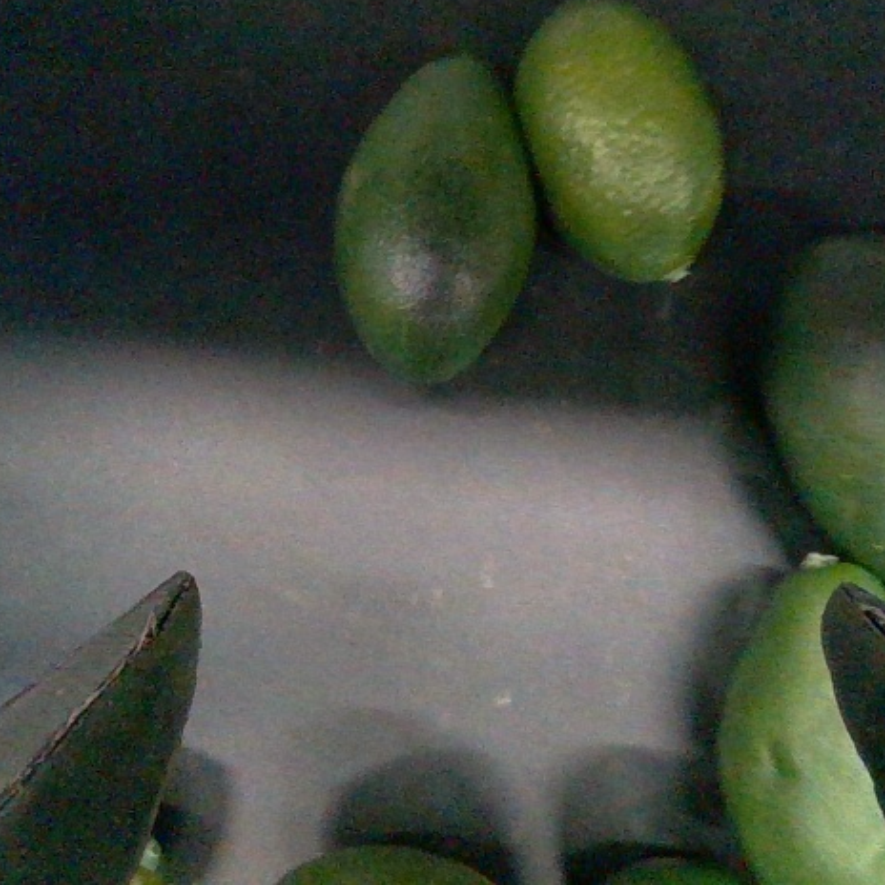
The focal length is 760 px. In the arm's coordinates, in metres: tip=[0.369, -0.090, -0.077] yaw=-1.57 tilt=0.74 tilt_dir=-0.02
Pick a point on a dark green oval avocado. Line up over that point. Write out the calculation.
Dark green oval avocado: pixel (432, 220)
Spot straight below the gripper: (461, 604)
Gap right in the picture ~ -0.011 m
Gap up in the picture ~ 0.100 m
Picture right, in the arm's axes = (cos(yaw), sin(yaw)) = (cos(-1.57), sin(-1.57)) = (0.001, -1.000)
Picture up, in the arm's axes = (-sin(yaw), cos(yaw)) = (1.000, 0.001)
Move = gap right * picture right + gap up * picture up = -0.011 * (0.001, -1.000) + 0.100 * (1.000, 0.001) = (0.100, 0.011) m
Goal = tip + move = (0.369, -0.090) + (0.100, 0.011) = (0.469, -0.079) m
Length of the move = sqrt(0.100**2 + 0.011**2) = 0.101 m
Lined up before the move (within 0.02 m)? 0.101 >= 0.02, so no
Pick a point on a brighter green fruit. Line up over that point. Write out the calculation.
Brighter green fruit: pixel (620, 140)
Spot straight below the gripper: (461, 604)
Gap right in the picture ~ 0.040 m
Gap up in the picture ~ 0.125 m
Picture right, in the arm's axes = (cos(yaw), sin(yaw)) = (cos(-1.57), sin(-1.57)) = (0.001, -1.000)
Picture up, in the arm's axes = (-sin(yaw), cos(yaw)) = (1.000, 0.001)
Move = gap right * picture right + gap up * picture up = 0.040 * (0.001, -1.000) + 0.125 * (1.000, 0.001) = (0.125, -0.040) m
Goal = tip + move = (0.369, -0.090) + (0.125, -0.040) = (0.494, -0.130) m
Length of the move = sqrt(0.125**2 + (-0.040)**2) = 0.131 m
Lined up before the move (within 0.02 m)? 0.131 >= 0.02, so no
